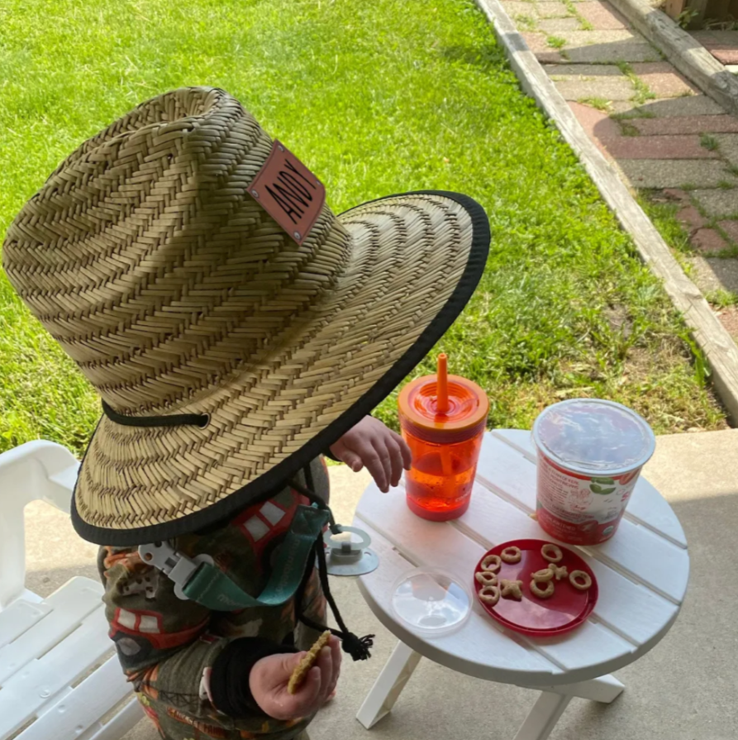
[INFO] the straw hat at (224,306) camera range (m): 0.89
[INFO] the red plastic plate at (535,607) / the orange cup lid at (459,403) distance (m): 0.20
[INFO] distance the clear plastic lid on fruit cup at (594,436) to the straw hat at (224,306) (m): 0.41
